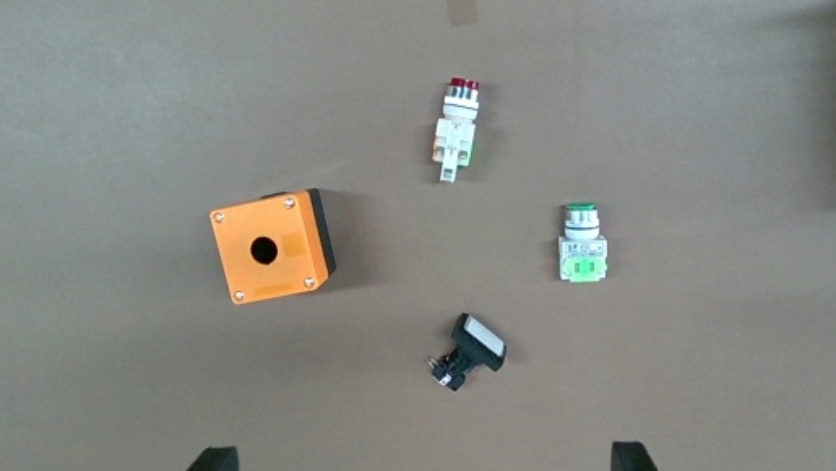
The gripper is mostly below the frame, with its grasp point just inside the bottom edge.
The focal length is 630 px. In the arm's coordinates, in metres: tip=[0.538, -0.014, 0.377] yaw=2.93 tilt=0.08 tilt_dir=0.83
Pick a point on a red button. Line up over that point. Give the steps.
Red button: at (460, 127)
Spot straight below the gripper: (476, 222)
Error right in the image: about -0.011 m
Error up in the image: about 0.083 m
Image right, in the arm's axes = (cos(yaw), sin(yaw)) = (cos(2.93), sin(2.93)) = (-0.978, 0.210)
Image up, in the arm's axes = (-sin(yaw), cos(yaw)) = (-0.210, -0.978)
Move = error right * image right + error up * image up = -0.011 * (-0.978, 0.210) + 0.083 * (-0.210, -0.978) = (-0.007, -0.083) m
Goal = tip + move = (0.538, -0.014) + (-0.007, -0.083) = (0.531, -0.097) m
Distance to move = sqrt((-0.007)^2 + (-0.083)^2) = 0.083 m
Lined up before moving (within 0.02 m)? 0.083 >= 0.02, so no
